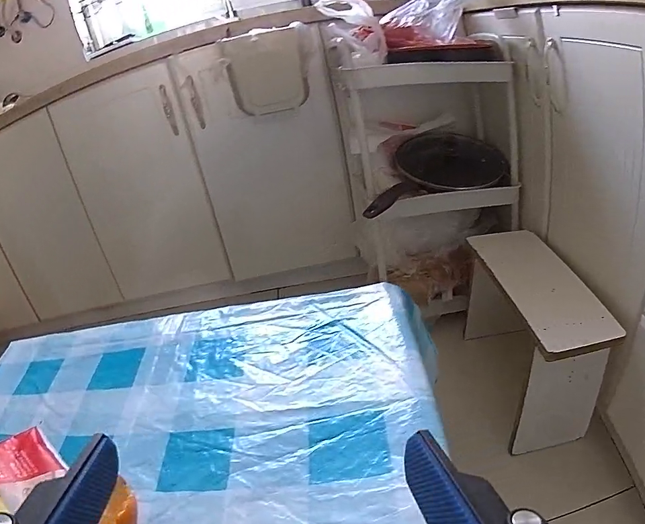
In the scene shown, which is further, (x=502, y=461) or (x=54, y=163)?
(x=54, y=163)

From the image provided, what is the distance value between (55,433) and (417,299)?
794mm

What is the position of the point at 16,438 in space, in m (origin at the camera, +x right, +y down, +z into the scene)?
(-0.227, 0.125, 0.225)

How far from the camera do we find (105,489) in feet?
0.28

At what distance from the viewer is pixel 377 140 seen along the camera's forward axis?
36.95 inches

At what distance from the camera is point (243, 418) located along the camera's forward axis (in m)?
0.30

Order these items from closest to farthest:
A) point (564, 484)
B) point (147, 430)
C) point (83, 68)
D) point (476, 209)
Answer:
point (147, 430), point (564, 484), point (476, 209), point (83, 68)

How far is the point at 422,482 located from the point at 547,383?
0.61 metres

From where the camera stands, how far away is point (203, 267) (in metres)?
1.17

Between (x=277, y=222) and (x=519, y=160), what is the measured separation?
0.65 metres

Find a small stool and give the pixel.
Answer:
(551, 338)

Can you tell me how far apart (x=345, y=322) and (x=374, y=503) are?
18.6 centimetres

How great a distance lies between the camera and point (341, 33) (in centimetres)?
80.0

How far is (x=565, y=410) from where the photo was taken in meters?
0.62

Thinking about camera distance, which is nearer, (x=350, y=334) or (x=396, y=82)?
(x=350, y=334)

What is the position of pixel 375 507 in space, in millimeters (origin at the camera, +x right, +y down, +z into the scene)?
(36, 145, 217)

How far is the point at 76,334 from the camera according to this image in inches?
17.14

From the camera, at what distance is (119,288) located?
3.882 ft
